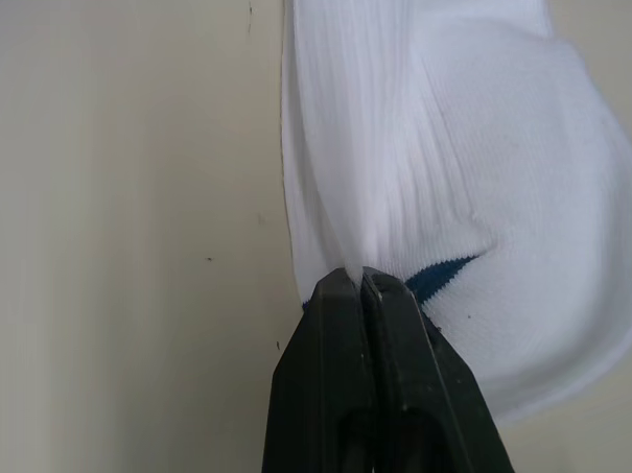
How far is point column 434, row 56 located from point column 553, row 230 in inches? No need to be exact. 2 in.
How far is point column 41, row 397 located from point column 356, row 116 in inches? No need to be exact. 4 in.
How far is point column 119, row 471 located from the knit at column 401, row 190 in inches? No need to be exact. 4 in.
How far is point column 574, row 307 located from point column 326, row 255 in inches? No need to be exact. 2 in.
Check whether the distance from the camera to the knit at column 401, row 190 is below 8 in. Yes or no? Yes.
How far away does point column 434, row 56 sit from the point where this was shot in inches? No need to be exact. 4 in.
